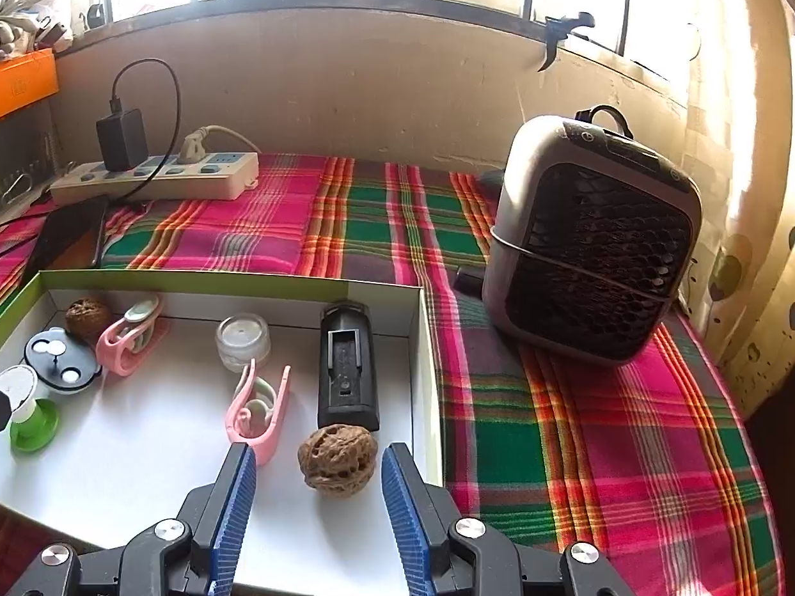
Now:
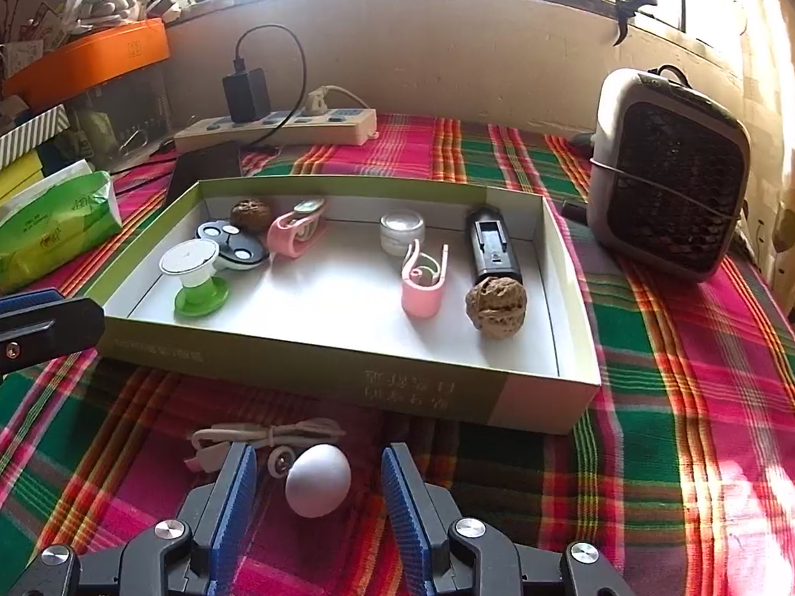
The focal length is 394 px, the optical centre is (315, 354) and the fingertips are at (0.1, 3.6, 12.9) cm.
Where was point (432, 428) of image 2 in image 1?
out of view
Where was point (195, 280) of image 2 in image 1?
[19, 418]
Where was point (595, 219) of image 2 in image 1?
[491, 304]
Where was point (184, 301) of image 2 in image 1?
[17, 434]
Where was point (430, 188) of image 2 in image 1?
[281, 282]
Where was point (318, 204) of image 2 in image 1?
[152, 307]
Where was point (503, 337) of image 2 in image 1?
[343, 498]
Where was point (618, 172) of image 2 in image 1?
[524, 252]
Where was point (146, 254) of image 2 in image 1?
out of view
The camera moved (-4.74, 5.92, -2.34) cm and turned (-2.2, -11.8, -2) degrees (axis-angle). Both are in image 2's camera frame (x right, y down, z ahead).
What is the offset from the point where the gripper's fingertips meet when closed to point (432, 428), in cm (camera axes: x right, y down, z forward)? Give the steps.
Match in image 1: out of view, so can't triangulate
Depth ~ 15.0 cm
Right of the camera ~ 4.6 cm
Down from the camera ~ 2.9 cm
From the fingertips = (right, down, depth) - fingertips = (4.6, 2.9, 15.0) - (0.1, 3.6, 12.9) = (4.5, -0.7, 2.1) cm
Would closing now pinch that exact spot? no
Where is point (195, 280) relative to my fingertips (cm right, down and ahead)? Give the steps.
Match in image 1: (19, 418)
Lens distortion: too large to triangulate
Depth ~ 19.9 cm
Right of the camera ~ -6.3 cm
Down from the camera ~ -3.9 cm
From the fingertips = (right, down, depth) - fingertips = (-6.3, -3.9, 19.9) - (0.1, 3.6, 12.9) = (-6.4, -7.5, 7.0) cm
Would closing now pinch that exact spot? no
